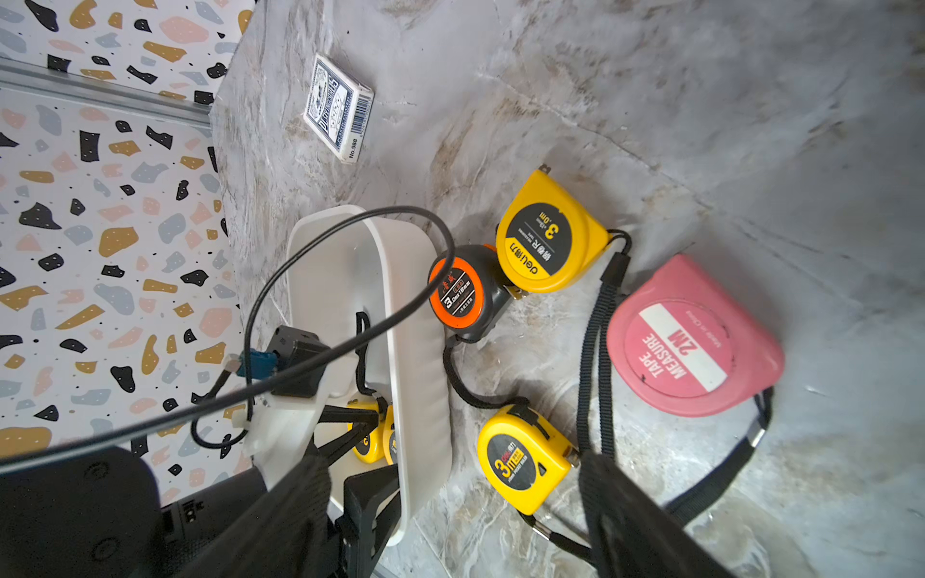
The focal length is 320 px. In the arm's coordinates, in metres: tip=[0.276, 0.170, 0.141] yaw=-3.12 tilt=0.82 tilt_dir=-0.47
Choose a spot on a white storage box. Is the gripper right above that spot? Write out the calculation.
White storage box: at (416, 325)
Going straight down, the gripper lands at: (606, 364)
Gap right in the picture ~ -0.116 m
Gap up in the picture ~ 0.010 m
Picture right, in the arm's axes = (cos(yaw), sin(yaw)) = (cos(-3.12), sin(-3.12)) = (-1.000, -0.022)
Picture up, in the arm's axes = (-sin(yaw), cos(yaw)) = (0.022, -1.000)
Move = gap right * picture right + gap up * picture up = -0.116 * (-1.000, -0.022) + 0.010 * (0.022, -1.000) = (0.116, -0.007) m
New position = tip + move = (0.276, 0.170) + (0.116, -0.007) = (0.392, 0.163) m
Distance to move = sqrt(0.116**2 + (-0.007)**2) = 0.116 m
Lined up (within 0.02 m)? 0.116 >= 0.02, so no
